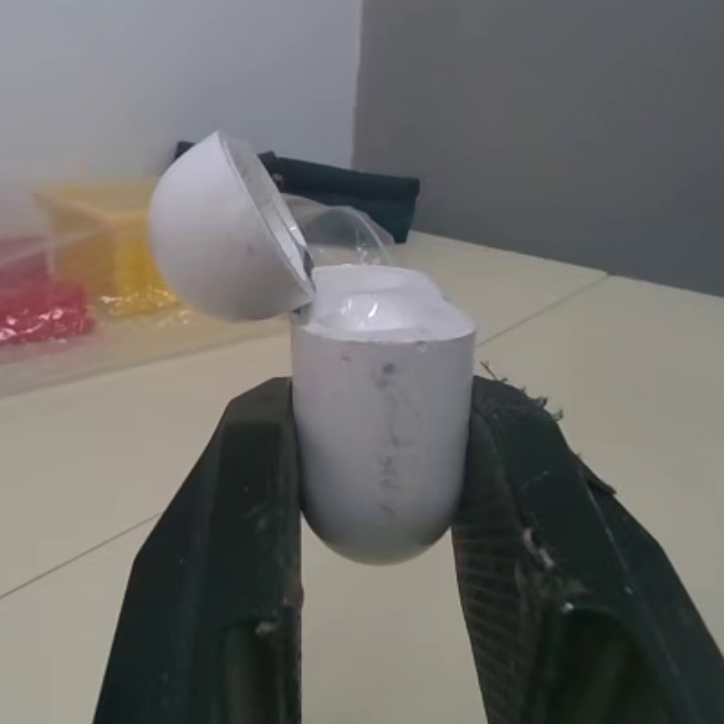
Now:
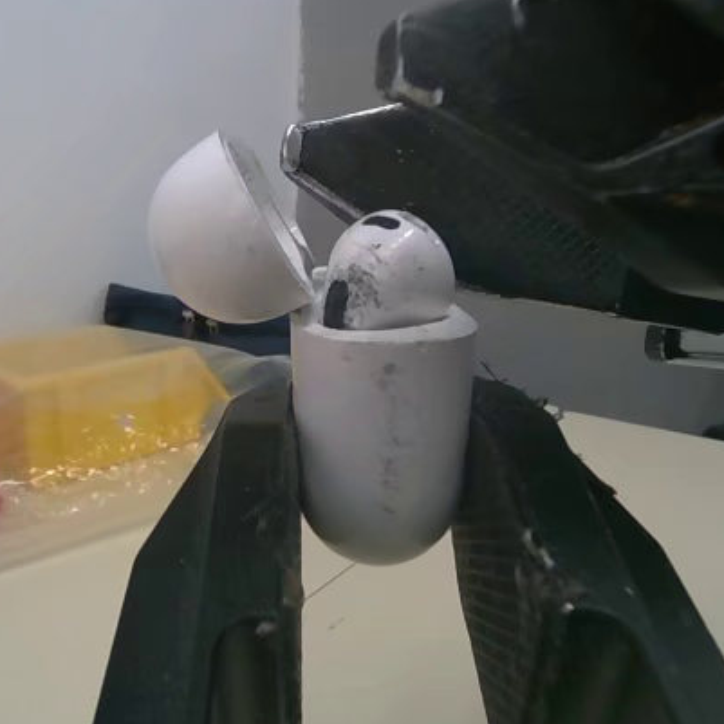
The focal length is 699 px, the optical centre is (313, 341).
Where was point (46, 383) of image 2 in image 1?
[137, 212]
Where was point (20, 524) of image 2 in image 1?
[118, 334]
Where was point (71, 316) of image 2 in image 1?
[156, 153]
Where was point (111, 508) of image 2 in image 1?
[196, 326]
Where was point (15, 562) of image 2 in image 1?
[116, 364]
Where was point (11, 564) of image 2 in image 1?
[113, 365]
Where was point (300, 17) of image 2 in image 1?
out of view
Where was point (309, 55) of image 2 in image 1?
out of view
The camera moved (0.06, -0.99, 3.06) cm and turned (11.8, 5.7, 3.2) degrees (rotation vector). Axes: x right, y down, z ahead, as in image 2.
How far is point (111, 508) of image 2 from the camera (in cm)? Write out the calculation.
Match in image 1: (196, 326)
Lens distortion: small
Corrected for the turn = (196, 326) rotated by (-11.8, -5.7, -3.2) degrees = (123, 482)
Shift in y = 482 - 508 = -26 px
Pixels from centre = 482 - 341 = 141 px
Depth = (focal length * move down - pixels from centre * move ahead) / shift = (699 * (-0.99) - 141 * 3.06) / (-26) = (-692.01 - 431.46) / (-26) = -1123.47 / (-26) = 43.2 cm
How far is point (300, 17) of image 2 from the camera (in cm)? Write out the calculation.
Match in image 1: out of view, so can't triangulate
Estimated depth: about 91.2 cm
